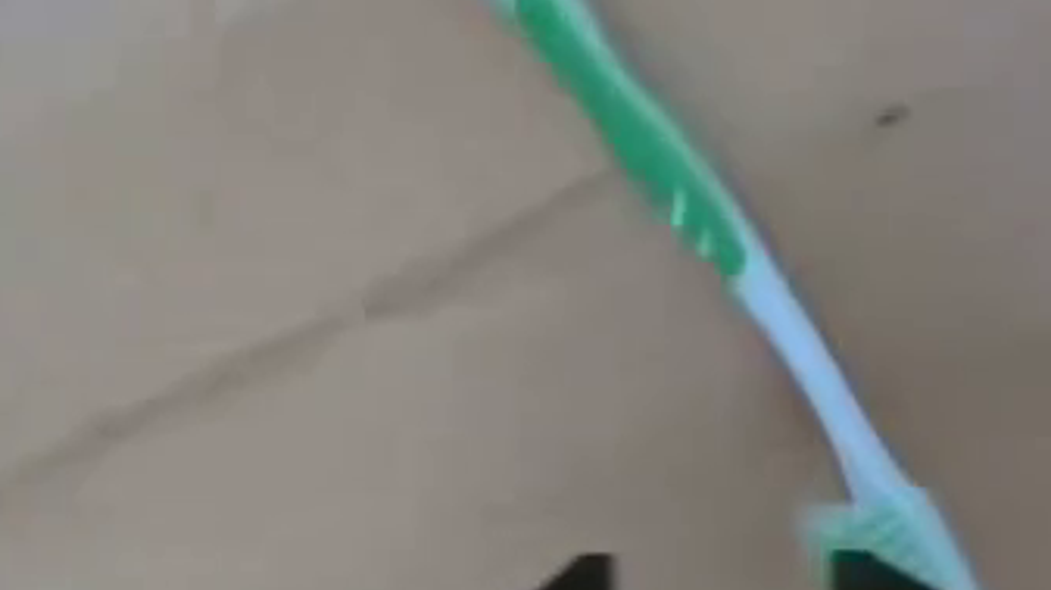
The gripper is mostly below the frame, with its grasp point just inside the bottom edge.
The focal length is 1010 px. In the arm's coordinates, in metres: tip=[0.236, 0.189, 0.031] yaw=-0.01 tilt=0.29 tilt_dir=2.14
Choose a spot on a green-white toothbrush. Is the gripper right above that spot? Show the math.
Green-white toothbrush: at (662, 198)
Where the gripper would land: (738, 501)
Offset right in the picture: about -0.011 m
Offset up in the picture: about 0.046 m
Picture right, in the arm's axes = (cos(yaw), sin(yaw)) = (cos(-0.01), sin(-0.01)) = (1.000, -0.010)
Picture up, in the arm's axes = (-sin(yaw), cos(yaw)) = (0.010, 1.000)
Move = offset right * picture right + offset up * picture up = -0.011 * (1.000, -0.010) + 0.046 * (0.010, 1.000) = (-0.011, 0.046) m
New position = tip + move = (0.236, 0.189) + (-0.011, 0.046) = (0.225, 0.235) m
Distance to move = sqrt((-0.011)^2 + 0.046^2) = 0.047 m
Lined up (within 0.02 m)? 0.047 >= 0.02, so no
